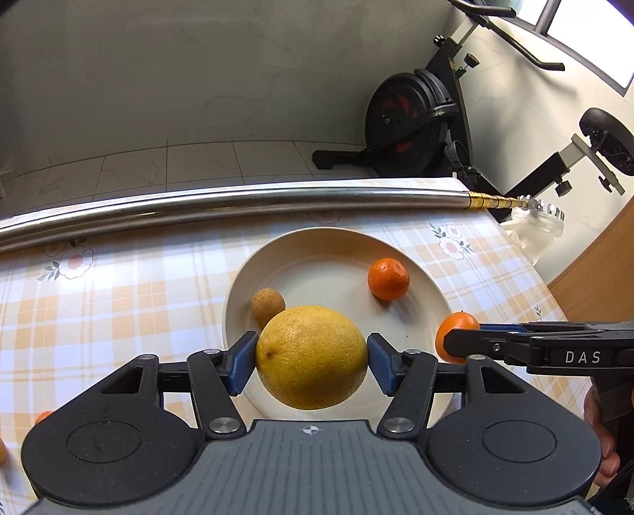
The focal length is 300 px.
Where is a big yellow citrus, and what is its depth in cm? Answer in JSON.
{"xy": [311, 357], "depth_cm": 11.7}
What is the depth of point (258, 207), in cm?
28.8
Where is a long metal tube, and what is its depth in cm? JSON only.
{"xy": [238, 206], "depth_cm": 28.0}
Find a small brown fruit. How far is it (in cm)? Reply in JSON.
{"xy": [268, 305], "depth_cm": 21.1}
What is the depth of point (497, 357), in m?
0.144
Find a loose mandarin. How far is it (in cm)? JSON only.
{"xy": [387, 278], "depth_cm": 24.9}
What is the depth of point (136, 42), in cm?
69.1
